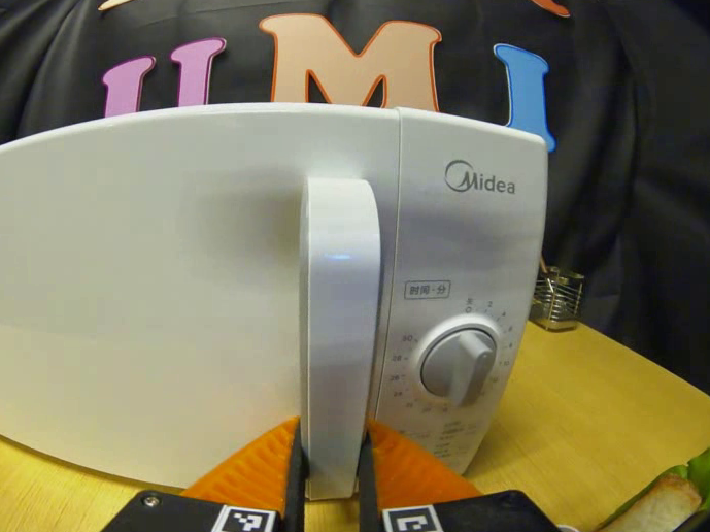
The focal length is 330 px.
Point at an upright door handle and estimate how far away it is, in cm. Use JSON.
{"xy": [340, 317], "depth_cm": 8.6}
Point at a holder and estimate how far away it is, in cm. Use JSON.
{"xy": [560, 296], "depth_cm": 44.2}
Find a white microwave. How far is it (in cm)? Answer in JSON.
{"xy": [132, 286], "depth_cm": 10.9}
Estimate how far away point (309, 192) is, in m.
0.09
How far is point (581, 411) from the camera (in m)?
0.24
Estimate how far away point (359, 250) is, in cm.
8.3
